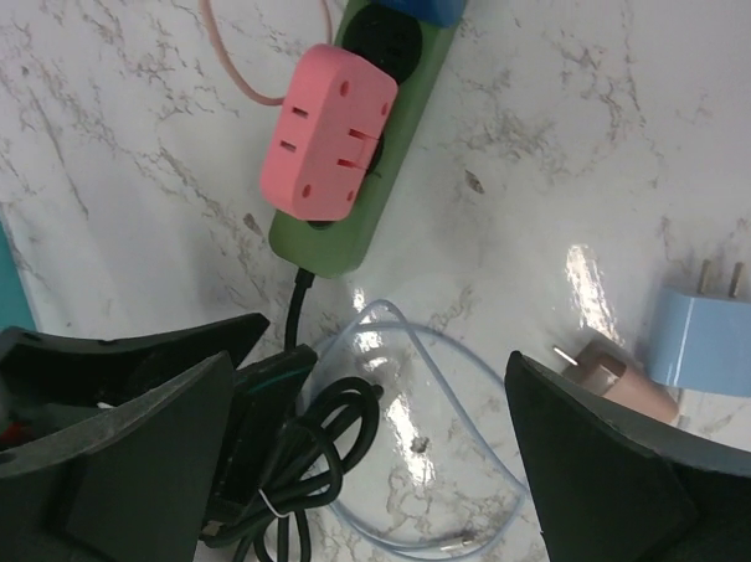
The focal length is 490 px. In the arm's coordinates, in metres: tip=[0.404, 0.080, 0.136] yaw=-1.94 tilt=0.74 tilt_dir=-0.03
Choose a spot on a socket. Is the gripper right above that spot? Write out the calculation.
Socket: at (380, 34)
Where the gripper would land: (433, 299)
Gap right in the image: about -0.021 m
Gap up in the image: about 0.125 m
Image right, in the arm's axes = (cos(yaw), sin(yaw)) = (cos(-1.94), sin(-1.94)) = (-0.361, -0.933)
Image up, in the arm's axes = (-sin(yaw), cos(yaw)) = (0.933, -0.361)
Move = gap right * image right + gap up * image up = -0.021 * (-0.361, -0.933) + 0.125 * (0.933, -0.361) = (0.124, -0.026) m
Goal = tip + move = (0.404, 0.080) + (0.124, -0.026) = (0.528, 0.054) m
Length of the move = sqrt(0.124^2 + (-0.026)^2) = 0.127 m
Lined up (within 0.02 m)? 0.127 >= 0.02, so no
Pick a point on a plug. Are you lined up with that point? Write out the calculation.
Plug: at (339, 99)
Where the gripper would land: (433, 299)
Gap right in the image: about -0.022 m
Gap up in the image: about 0.087 m
Image right, in the arm's axes = (cos(yaw), sin(yaw)) = (cos(-1.94), sin(-1.94)) = (-0.361, -0.933)
Image up, in the arm's axes = (-sin(yaw), cos(yaw)) = (0.933, -0.361)
Move = gap right * image right + gap up * image up = -0.022 * (-0.361, -0.933) + 0.087 * (0.933, -0.361) = (0.089, -0.011) m
Goal = tip + move = (0.404, 0.080) + (0.089, -0.011) = (0.493, 0.069) m
Length of the move = sqrt(0.089^2 + (-0.011)^2) = 0.090 m
Lined up (within 0.02 m)? 0.090 >= 0.02, so no
